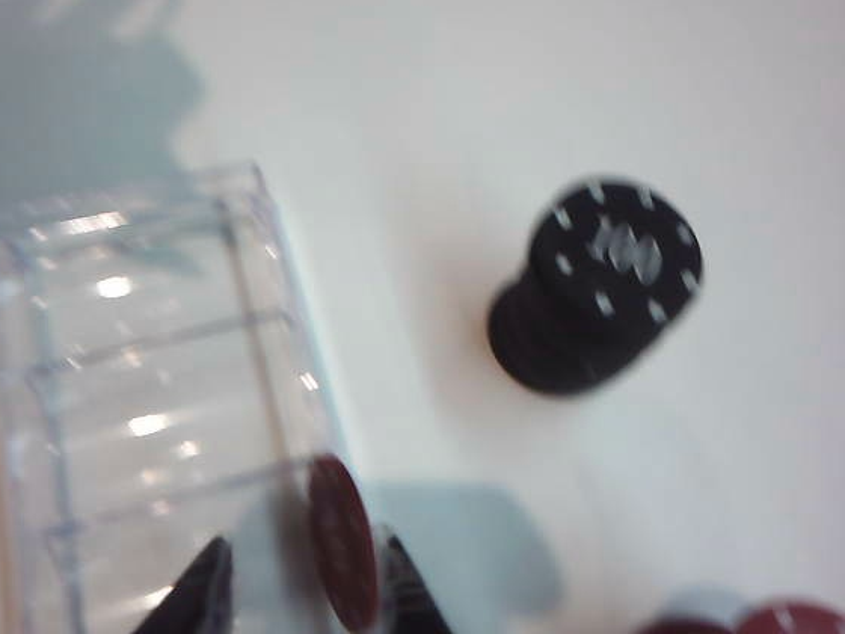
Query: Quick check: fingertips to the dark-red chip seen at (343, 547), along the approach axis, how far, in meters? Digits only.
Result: 0.038
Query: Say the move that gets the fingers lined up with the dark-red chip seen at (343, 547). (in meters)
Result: right 0.002, down 0.053
